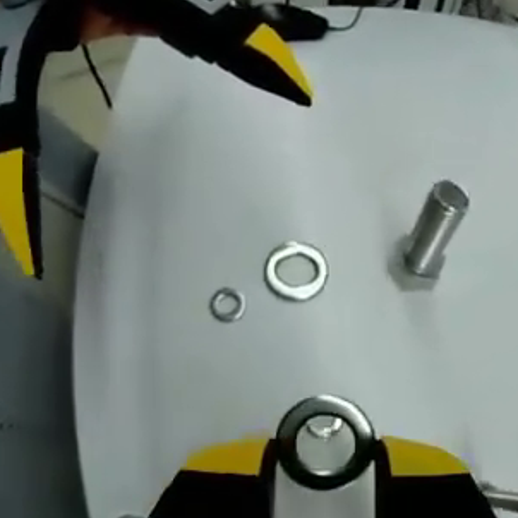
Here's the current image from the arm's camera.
Question: What's the distance to the small washer at <290, 249> from the camera position? Reply in plain English.
Answer: Somewhere near 21.1 cm.

Question: How wide should I open the fingers to get around the small washer at <290, 249>? Reply in plain English.
Answer: Looks like 3.5 cm.

